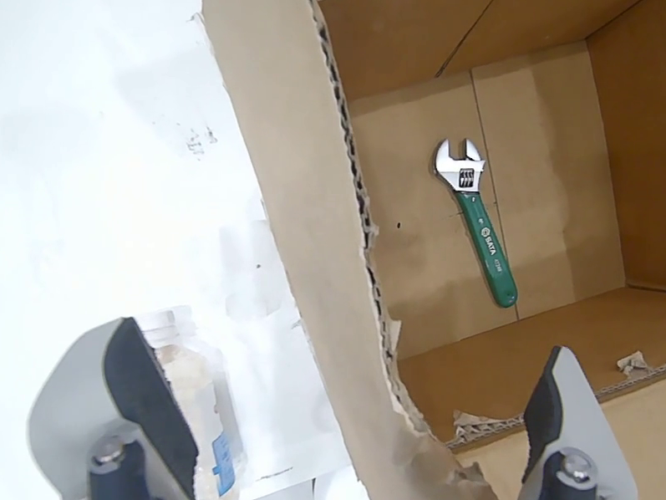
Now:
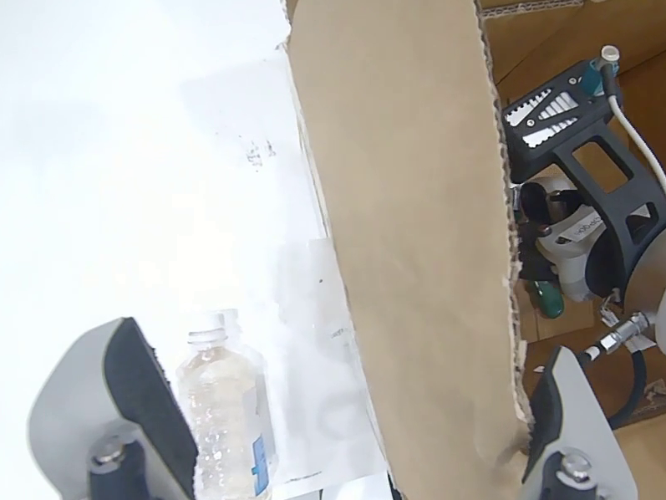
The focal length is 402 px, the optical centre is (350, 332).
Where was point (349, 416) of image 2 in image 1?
[322, 413]
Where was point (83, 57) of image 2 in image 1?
[17, 54]
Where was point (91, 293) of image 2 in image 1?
[43, 301]
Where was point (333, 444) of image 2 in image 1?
[307, 442]
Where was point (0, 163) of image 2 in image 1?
out of view
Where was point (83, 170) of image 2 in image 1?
[25, 173]
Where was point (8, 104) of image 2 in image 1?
out of view
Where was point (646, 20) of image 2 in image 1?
out of view
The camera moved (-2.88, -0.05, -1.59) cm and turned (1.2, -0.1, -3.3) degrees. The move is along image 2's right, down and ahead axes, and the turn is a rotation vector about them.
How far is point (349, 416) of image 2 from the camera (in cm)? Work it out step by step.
Match in image 1: (322, 413)
Lens distortion: small
Without the rotation = (322, 413) rotated by (-1.2, 0.1, 3.3) degrees = (318, 420)
Disparity in x = 318 - 349 = -31 px
Pixels from centre = 318 - 350 = -32 px
Depth = (focal length * move right - pixels from centre * move ahead) / disparity = (402 * (-2.88) - (-32) * (-1.59)) / (-31) = (-1157.76 - 50.88) / (-31) = -1208.64 / (-31) = 39.0 cm
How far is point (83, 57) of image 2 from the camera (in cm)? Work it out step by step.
Match in image 1: (17, 54)
Lens distortion: too large to triangulate
Depth: about 31.0 cm
